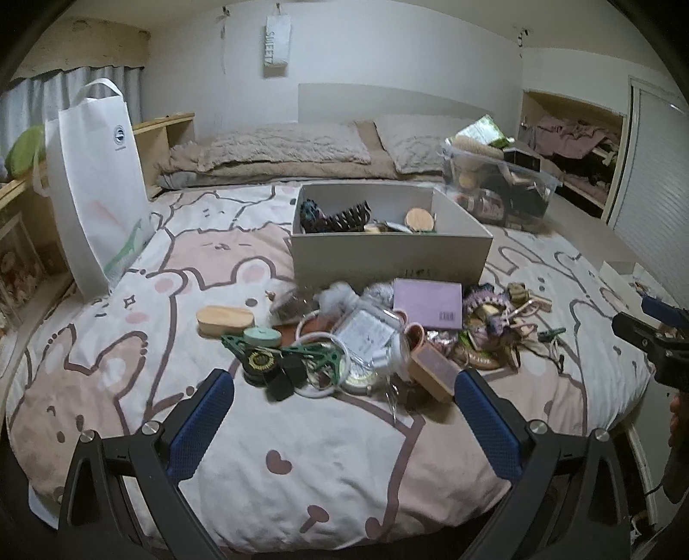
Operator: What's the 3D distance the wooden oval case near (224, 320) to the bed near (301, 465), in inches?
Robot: ~8.6 in
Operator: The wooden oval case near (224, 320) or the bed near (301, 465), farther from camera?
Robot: the wooden oval case
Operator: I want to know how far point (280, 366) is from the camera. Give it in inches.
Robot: ~11.2 in
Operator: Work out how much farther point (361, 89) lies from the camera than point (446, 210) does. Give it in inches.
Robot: ~21.6 in
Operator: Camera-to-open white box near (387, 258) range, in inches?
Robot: ~14.5 in
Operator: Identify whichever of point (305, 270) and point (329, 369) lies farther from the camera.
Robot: point (305, 270)
